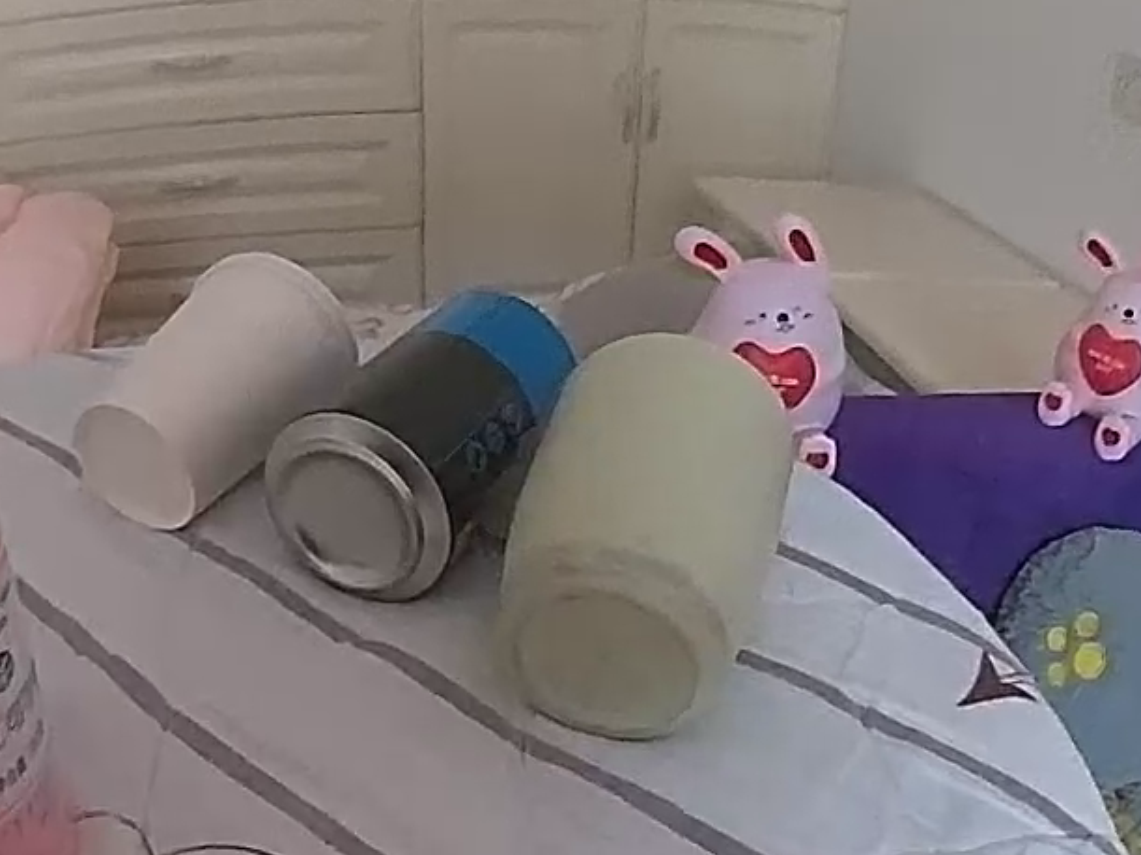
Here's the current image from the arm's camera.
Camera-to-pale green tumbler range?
About 11.0 inches.

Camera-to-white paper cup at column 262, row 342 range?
About 15.4 inches.

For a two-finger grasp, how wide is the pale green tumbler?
About 2.6 inches.

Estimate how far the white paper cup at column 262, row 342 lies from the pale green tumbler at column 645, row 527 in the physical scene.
About 6.8 inches.

